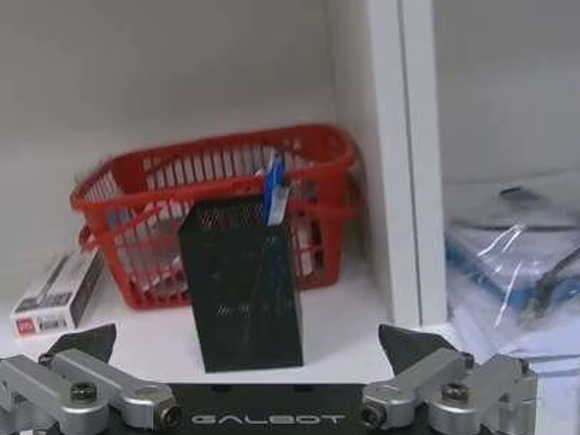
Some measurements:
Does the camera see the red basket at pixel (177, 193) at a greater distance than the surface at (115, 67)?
No
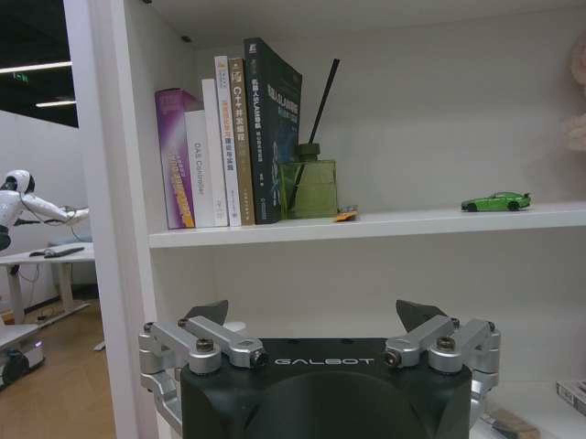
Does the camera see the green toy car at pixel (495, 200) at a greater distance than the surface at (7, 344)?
No
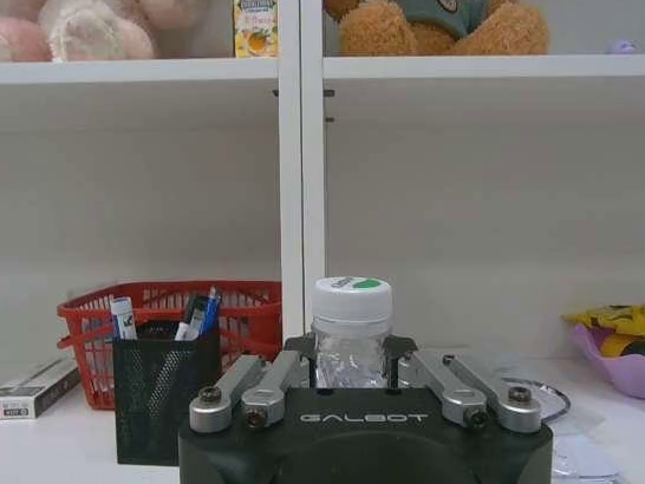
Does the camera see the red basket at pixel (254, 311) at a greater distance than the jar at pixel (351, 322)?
Yes
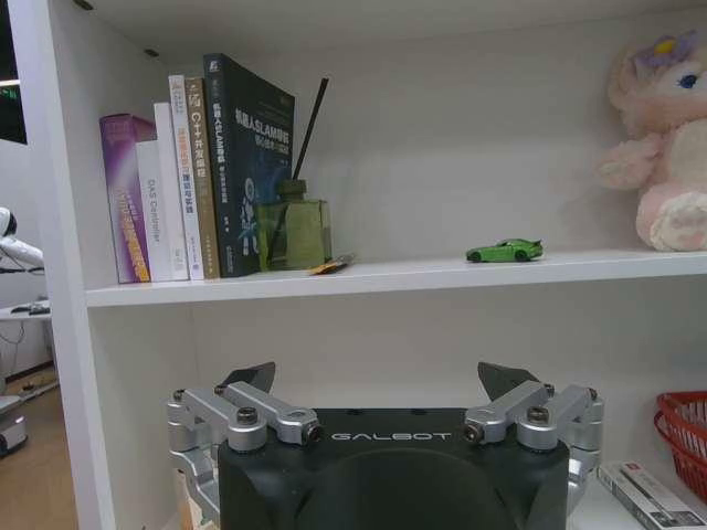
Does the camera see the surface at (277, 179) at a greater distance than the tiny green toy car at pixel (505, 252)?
Yes
